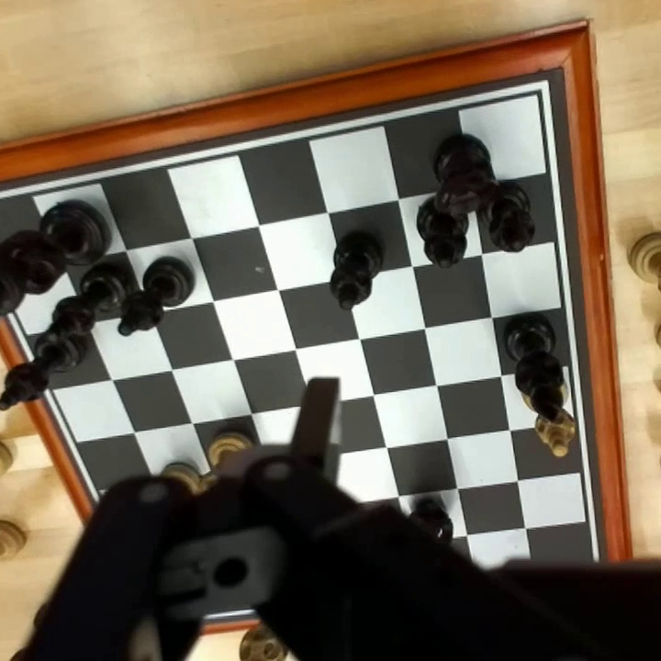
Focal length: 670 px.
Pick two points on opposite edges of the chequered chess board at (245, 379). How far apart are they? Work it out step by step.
Actual size: about 33.5 cm
Opposite edges: (55, 417), (582, 314)
Apparent size = sqrt((582 - 55)^2 + (417 - 314)^2) = 537 px
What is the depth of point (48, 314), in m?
0.402
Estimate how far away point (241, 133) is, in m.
0.354
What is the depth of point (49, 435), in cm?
44.3
